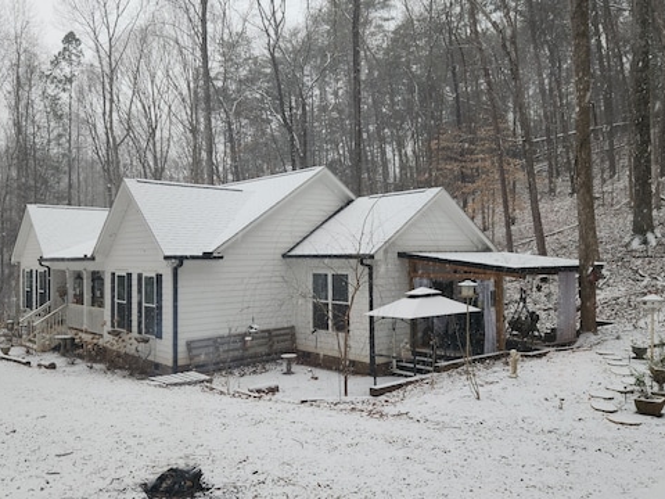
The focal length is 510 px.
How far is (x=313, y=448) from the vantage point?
6819 millimetres

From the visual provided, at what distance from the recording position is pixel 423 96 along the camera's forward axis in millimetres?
29694

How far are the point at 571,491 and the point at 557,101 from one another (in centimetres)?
2729

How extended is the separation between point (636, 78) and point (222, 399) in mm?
17039

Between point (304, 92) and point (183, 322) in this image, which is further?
point (304, 92)

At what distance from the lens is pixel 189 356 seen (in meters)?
13.5

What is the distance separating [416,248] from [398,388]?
4.60m

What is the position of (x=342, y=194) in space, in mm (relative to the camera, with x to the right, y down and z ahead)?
(359, -1838, 17075)

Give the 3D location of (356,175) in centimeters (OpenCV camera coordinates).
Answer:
(104, -316, 2163)

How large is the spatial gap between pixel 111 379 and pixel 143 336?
1.47m

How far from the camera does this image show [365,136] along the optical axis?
34.4 m

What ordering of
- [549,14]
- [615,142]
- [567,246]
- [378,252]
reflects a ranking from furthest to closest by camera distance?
[615,142] → [549,14] → [567,246] → [378,252]

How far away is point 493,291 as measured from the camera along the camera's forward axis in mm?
13894

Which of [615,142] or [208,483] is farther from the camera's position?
[615,142]

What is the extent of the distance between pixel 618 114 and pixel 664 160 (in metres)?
9.02

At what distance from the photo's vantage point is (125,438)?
755cm

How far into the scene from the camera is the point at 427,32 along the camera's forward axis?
2852 cm

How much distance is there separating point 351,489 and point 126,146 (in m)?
38.5

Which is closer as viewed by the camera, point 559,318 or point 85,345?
point 559,318

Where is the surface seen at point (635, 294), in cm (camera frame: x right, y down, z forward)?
(956, 142, 1578)

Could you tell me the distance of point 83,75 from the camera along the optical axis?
3357cm

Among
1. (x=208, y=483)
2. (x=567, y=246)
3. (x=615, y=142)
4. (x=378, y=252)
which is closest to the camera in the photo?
(x=208, y=483)

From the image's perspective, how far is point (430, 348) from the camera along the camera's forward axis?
14.4 m
